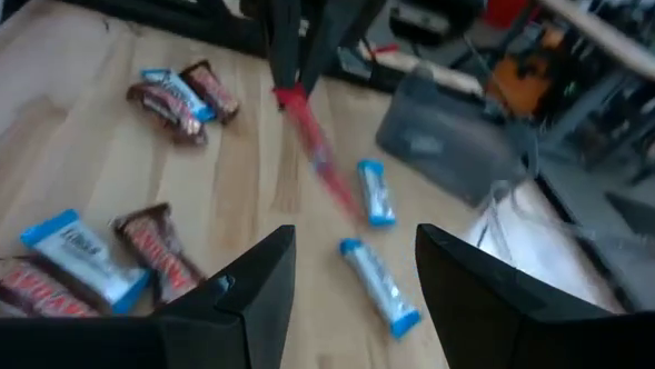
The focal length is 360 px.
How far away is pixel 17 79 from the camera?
33.4cm

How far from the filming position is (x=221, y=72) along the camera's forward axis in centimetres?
46.8

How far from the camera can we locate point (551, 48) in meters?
2.91

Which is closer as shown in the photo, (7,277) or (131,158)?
(7,277)

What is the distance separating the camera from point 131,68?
40.7 centimetres

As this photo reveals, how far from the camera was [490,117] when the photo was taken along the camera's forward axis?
654 mm

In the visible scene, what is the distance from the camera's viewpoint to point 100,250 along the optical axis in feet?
0.78

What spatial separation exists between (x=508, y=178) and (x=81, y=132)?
44.5 centimetres

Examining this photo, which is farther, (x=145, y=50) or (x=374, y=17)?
(x=145, y=50)

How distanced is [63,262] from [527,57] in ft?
11.13

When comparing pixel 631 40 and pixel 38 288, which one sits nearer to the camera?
pixel 38 288

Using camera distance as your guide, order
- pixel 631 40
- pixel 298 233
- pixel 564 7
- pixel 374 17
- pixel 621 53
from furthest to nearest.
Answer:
pixel 631 40 > pixel 564 7 > pixel 621 53 > pixel 298 233 > pixel 374 17

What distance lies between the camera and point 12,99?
0.32 metres

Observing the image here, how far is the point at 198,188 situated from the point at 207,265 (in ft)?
0.26

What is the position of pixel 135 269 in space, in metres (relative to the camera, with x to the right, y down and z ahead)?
(-0.129, 0.057, 0.243)

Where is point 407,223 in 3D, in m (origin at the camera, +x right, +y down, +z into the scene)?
(0.088, 0.043, 0.400)

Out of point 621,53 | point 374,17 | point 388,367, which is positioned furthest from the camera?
point 621,53

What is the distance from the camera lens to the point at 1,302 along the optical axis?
7.74 inches

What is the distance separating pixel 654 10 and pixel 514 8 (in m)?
1.26

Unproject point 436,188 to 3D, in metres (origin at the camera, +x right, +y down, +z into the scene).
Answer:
(0.141, 0.005, 0.469)

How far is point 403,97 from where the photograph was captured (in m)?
0.43

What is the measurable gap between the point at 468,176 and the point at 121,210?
1.234 ft

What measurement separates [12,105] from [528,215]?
0.60 metres
